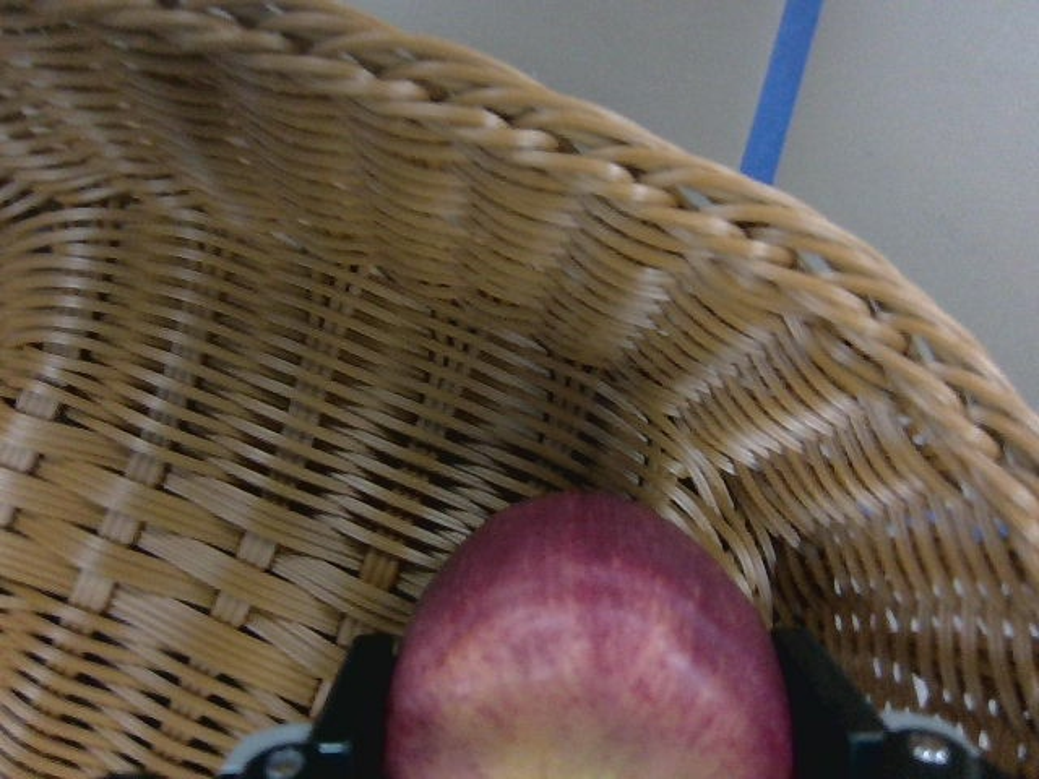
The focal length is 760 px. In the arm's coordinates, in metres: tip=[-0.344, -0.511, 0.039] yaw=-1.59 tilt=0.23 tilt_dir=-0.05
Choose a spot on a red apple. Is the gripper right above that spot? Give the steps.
Red apple: pixel (582, 645)
Spot straight below the gripper: (578, 661)
Offset right in the picture ~ -0.001 m
Offset up in the picture ~ 0.011 m
Picture right, in the arm's axes = (cos(yaw), sin(yaw)) = (cos(-1.59), sin(-1.59)) = (-0.019, -1.000)
Picture up, in the arm's axes = (-sin(yaw), cos(yaw)) = (1.000, -0.019)
Move = offset right * picture right + offset up * picture up = -0.001 * (-0.019, -1.000) + 0.011 * (1.000, -0.019) = (0.011, 0.001) m
Goal = tip + move = (-0.344, -0.511) + (0.011, 0.001) = (-0.333, -0.510) m
Length of the move = sqrt(0.011**2 + 0.001**2) = 0.011 m
Lined up (within 0.02 m)? 0.011 < 0.02, so yes
